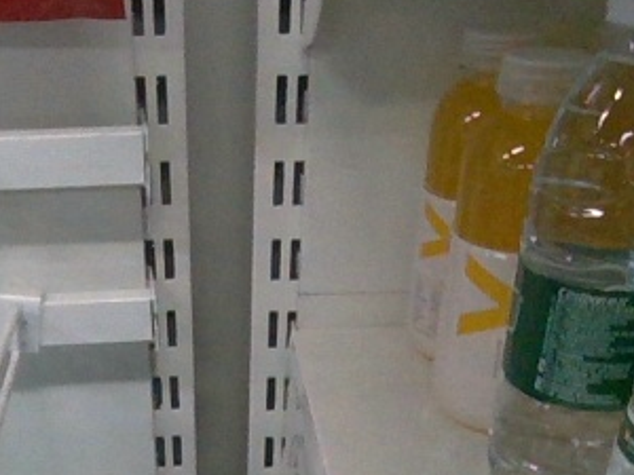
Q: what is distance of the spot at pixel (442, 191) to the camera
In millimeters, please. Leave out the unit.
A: 463
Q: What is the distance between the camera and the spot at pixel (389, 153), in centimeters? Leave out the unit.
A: 51.7
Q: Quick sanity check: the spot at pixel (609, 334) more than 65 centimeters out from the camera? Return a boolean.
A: false
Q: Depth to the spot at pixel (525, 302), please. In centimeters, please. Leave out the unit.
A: 36.2
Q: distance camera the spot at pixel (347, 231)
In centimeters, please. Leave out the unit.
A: 53.2
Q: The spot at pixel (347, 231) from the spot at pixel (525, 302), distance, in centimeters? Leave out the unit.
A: 18.5
